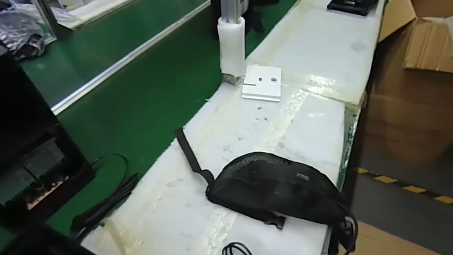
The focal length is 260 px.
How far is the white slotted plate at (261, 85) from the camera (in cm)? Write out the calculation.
Edge pixels: (242, 85), (281, 85)
True size ≈ 13.2 cm
Size in pixels = 281 - 242 = 39 px
Depth = focal length * true size / size in pixels = 260 * 13.2 / 39 = 88.0 cm
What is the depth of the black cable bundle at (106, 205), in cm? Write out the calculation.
Edge pixels: (70, 237), (138, 173)
True size ≈ 21.4 cm
Size in pixels = sqrt((138 - 70)^2 + (237 - 173)^2) = 93 px
Depth = focal length * true size / size in pixels = 260 * 21.4 / 93 = 59.8 cm
